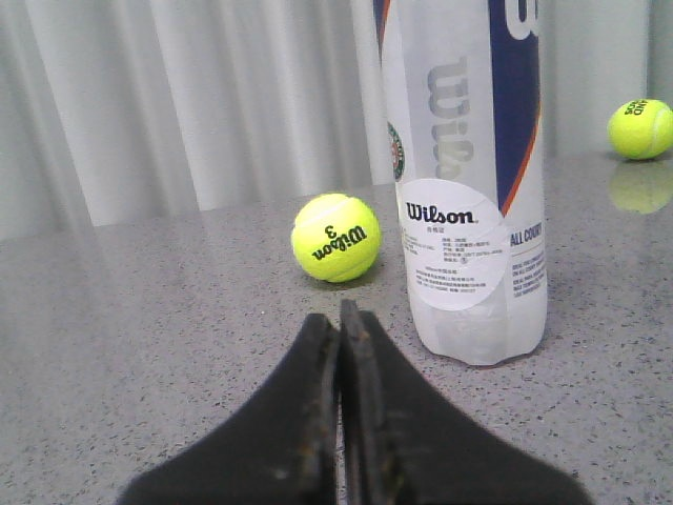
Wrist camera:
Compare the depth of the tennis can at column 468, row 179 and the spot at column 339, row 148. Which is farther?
The spot at column 339, row 148 sits farther back.

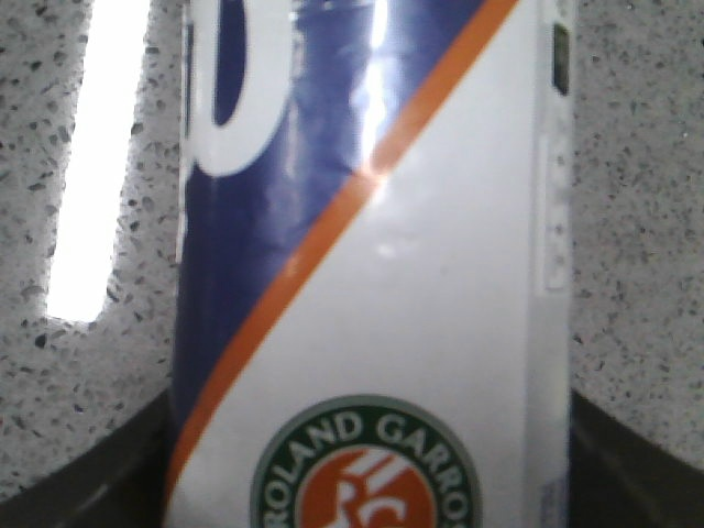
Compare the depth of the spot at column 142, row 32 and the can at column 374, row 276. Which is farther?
The spot at column 142, row 32 sits farther back.

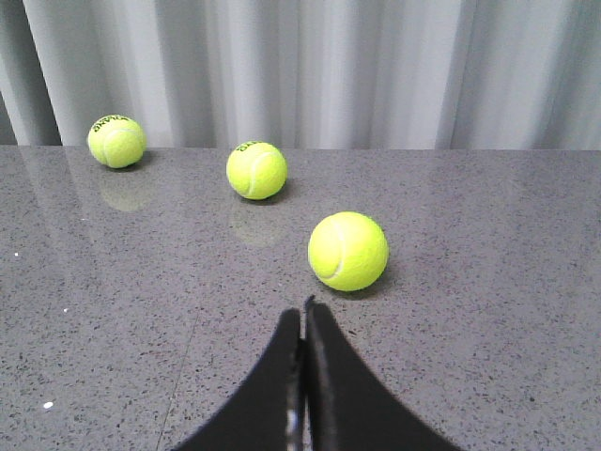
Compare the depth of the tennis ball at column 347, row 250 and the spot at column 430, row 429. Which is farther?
The tennis ball at column 347, row 250 sits farther back.

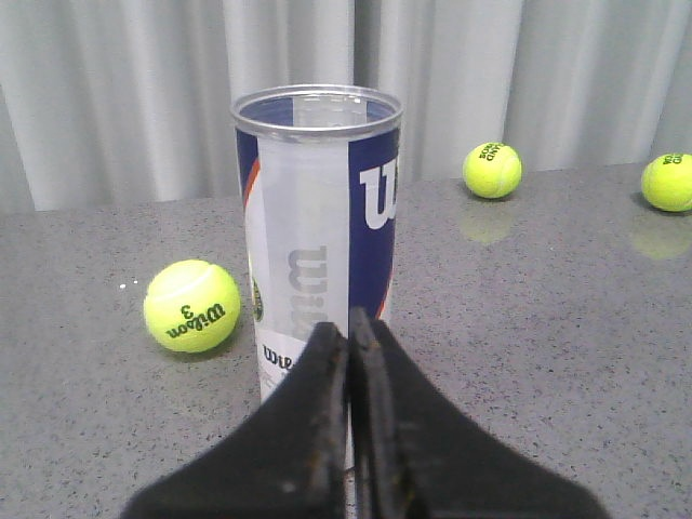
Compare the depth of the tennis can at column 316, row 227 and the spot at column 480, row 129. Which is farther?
The spot at column 480, row 129 sits farther back.

